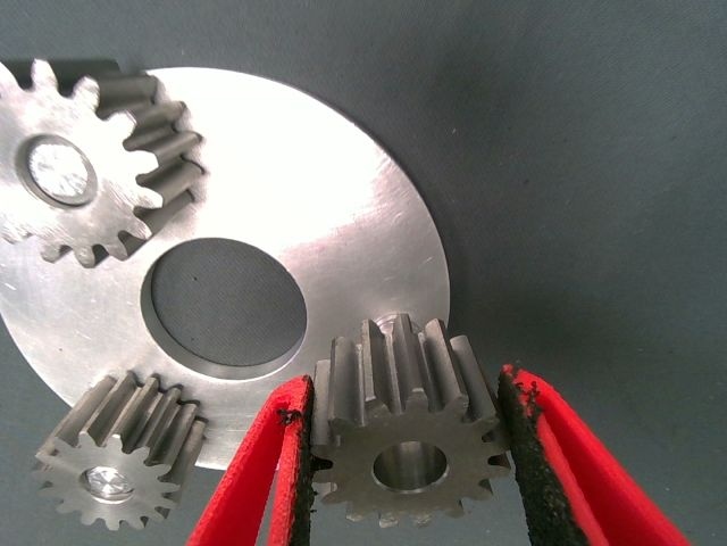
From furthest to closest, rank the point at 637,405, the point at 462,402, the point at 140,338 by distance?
the point at 637,405 → the point at 140,338 → the point at 462,402

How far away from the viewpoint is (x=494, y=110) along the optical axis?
115 millimetres

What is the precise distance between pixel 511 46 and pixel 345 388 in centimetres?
9.2

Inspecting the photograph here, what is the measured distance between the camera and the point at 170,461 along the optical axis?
0.126 meters

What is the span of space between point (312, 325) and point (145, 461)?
0.200ft

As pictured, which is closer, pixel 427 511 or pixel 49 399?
pixel 427 511

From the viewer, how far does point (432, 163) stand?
12.0 centimetres

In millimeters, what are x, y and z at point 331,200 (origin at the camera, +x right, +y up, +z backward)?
(-11, 18, -118)

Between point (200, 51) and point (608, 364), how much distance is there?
6.34 inches

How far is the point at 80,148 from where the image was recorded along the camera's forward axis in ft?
0.284

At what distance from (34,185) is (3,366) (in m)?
0.094

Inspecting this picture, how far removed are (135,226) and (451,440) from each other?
7.8cm

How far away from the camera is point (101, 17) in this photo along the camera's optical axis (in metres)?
0.103

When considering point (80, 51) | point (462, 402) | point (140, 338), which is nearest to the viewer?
point (462, 402)

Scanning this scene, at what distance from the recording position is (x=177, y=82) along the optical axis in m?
0.103

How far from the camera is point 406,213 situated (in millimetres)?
120

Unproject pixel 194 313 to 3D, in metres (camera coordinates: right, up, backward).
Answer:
(-0.057, -0.015, -0.140)

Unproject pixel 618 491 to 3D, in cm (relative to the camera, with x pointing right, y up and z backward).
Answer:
(3.5, -3.2, -6.2)

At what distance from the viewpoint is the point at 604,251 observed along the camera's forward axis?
0.441 feet

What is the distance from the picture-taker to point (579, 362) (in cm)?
15.3

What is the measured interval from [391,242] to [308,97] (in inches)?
1.73

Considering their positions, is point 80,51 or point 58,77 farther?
point 80,51
